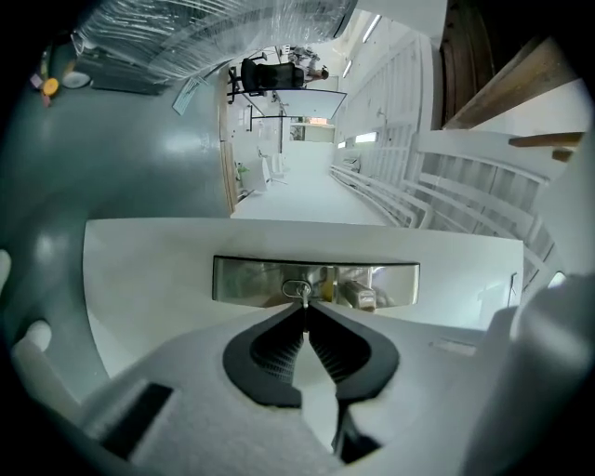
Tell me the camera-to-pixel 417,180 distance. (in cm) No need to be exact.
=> It's 143 cm away.
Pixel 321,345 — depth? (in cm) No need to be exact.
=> Maybe 9 cm.
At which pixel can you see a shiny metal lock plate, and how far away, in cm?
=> 251,279, 19 cm
